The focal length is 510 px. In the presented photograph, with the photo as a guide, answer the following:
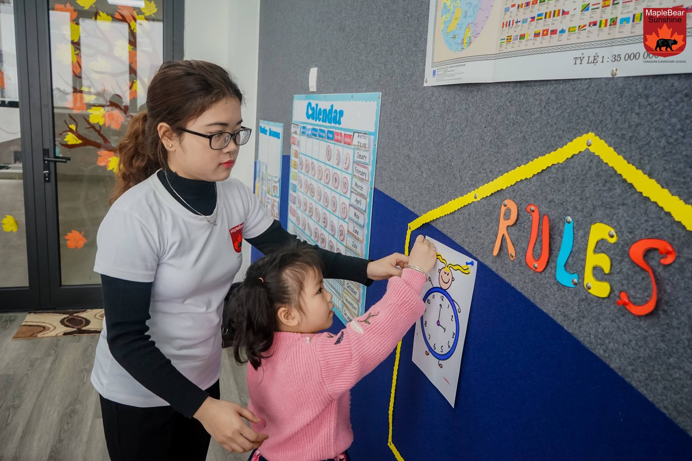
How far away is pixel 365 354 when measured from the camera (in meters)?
0.87

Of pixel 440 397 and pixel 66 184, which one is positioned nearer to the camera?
pixel 440 397

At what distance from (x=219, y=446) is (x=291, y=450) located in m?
1.08

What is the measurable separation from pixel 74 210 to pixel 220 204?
7.60ft

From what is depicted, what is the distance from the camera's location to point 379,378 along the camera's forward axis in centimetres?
131

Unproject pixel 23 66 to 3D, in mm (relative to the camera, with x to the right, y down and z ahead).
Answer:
(-1734, -880, 2721)

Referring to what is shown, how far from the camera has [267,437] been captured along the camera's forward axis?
896mm

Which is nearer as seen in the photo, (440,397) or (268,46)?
(440,397)

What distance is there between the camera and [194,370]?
1.12m

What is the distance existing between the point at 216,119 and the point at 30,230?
8.22 ft

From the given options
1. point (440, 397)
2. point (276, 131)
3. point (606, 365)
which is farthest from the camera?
point (276, 131)

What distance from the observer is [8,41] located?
269 cm

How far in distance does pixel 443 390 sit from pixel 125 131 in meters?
2.65

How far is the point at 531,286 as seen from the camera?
0.75m

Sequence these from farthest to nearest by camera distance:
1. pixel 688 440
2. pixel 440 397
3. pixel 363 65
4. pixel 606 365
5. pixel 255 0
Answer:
pixel 255 0
pixel 363 65
pixel 440 397
pixel 606 365
pixel 688 440

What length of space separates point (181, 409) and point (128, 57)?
2.58 metres

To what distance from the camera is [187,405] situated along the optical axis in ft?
2.87

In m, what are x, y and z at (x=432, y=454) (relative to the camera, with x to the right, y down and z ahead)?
(0.18, 0.46, 1.04)

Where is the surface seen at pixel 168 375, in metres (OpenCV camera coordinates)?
(-0.31, 0.25, 0.88)

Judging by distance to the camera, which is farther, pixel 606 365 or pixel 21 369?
pixel 21 369

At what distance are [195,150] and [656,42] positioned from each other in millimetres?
773

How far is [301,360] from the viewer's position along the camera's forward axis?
0.90 m

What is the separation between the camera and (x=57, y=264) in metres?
3.01
